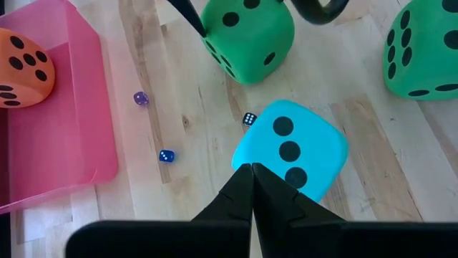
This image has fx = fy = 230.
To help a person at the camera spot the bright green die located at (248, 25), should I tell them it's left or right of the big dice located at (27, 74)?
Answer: Right.
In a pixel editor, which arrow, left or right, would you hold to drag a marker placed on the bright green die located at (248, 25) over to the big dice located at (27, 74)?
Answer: Left.
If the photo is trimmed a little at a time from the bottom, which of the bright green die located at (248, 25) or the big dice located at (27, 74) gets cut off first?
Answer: The big dice.
